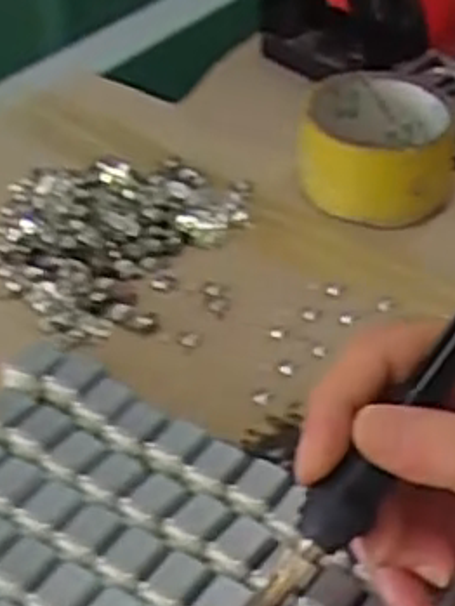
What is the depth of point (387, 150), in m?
0.540
